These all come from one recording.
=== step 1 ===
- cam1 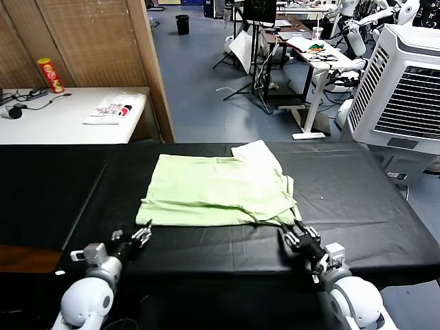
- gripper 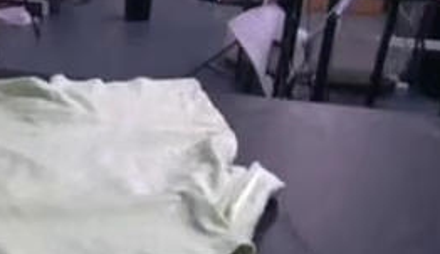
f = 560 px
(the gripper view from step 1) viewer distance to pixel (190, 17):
19 ft
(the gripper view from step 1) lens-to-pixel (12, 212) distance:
1 ft
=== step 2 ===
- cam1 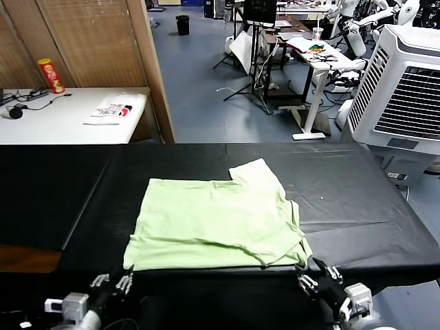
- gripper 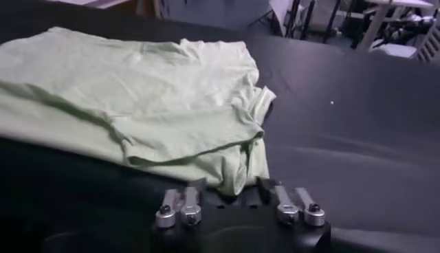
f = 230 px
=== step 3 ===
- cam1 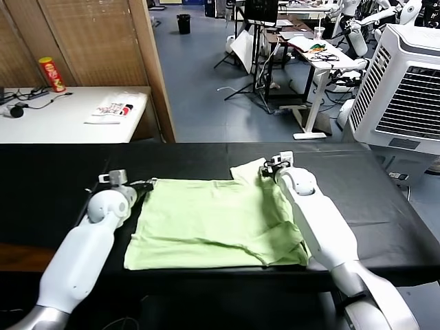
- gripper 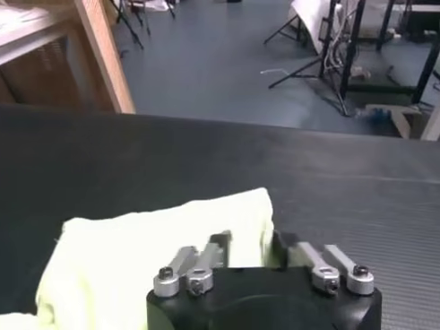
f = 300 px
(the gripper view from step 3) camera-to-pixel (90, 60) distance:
3 ft
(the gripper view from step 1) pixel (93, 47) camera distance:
14 ft
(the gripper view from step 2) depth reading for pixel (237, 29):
11 ft
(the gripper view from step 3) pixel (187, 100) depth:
7 ft
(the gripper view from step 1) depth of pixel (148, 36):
16 ft
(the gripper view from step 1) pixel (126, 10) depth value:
18 ft
